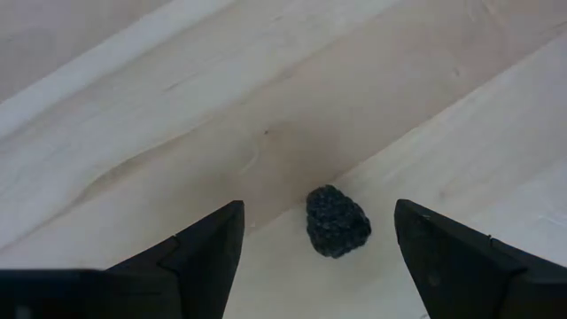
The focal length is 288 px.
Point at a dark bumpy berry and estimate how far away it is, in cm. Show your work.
Location: (337, 222)
Opposite edges: (317, 187), (350, 251)
Apparent span = √((350 − 317)² + (251 − 187)²) = 72 px
Physical span ≈ 2.8 cm
Distance from the camera = focal length × physical span ÷ apparent span = 288 × 2.8 ÷ 72 = 11.2 cm
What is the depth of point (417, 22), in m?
0.117
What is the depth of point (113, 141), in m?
0.109
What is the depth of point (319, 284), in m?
0.121
